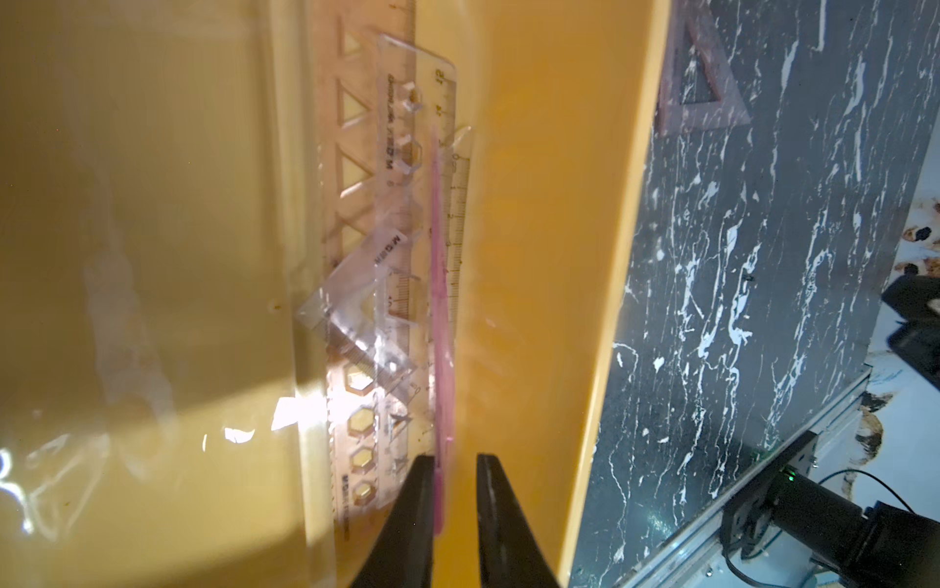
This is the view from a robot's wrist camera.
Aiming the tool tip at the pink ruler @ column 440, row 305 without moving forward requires 0.7 centimeters left and 2.4 centimeters up.
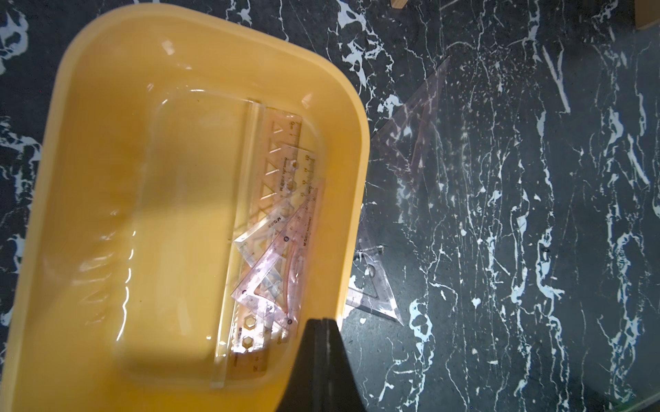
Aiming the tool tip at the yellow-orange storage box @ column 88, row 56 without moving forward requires 11.5 centimeters left and 9.7 centimeters up.
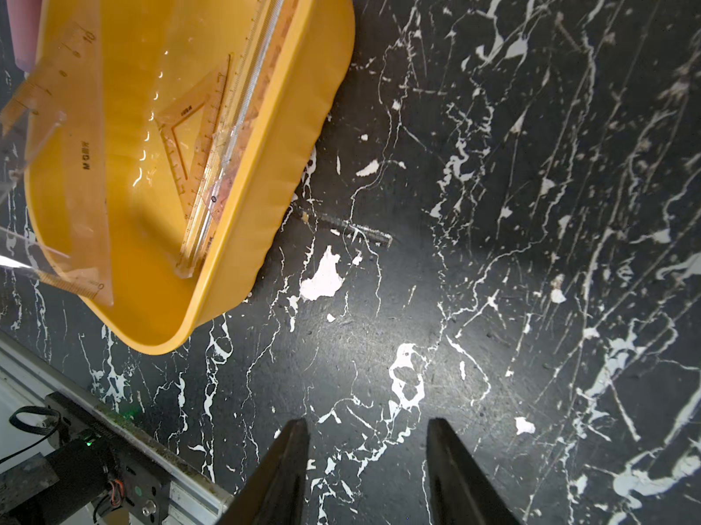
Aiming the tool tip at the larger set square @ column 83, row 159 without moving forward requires 20.2 centimeters left and 5.8 centimeters up.
